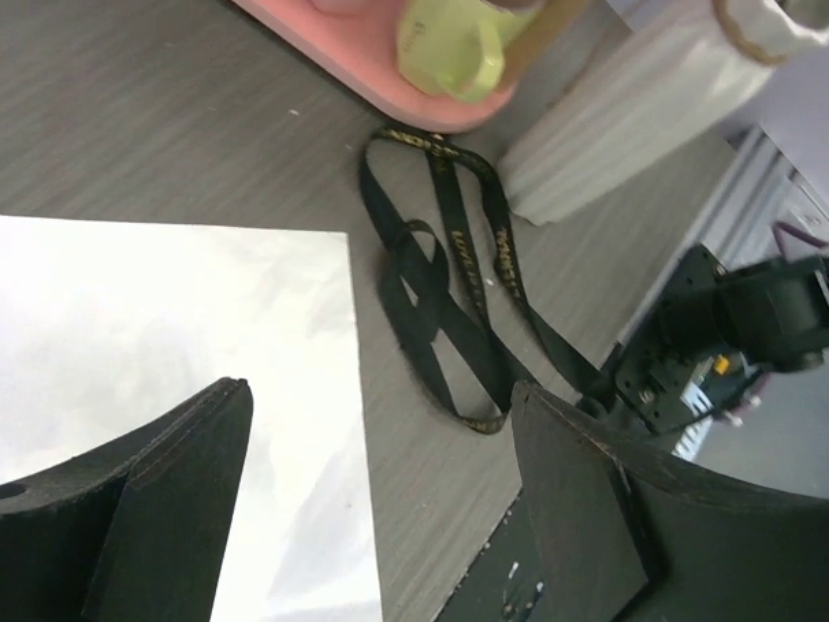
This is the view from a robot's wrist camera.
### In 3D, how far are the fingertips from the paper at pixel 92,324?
0.272 meters away.

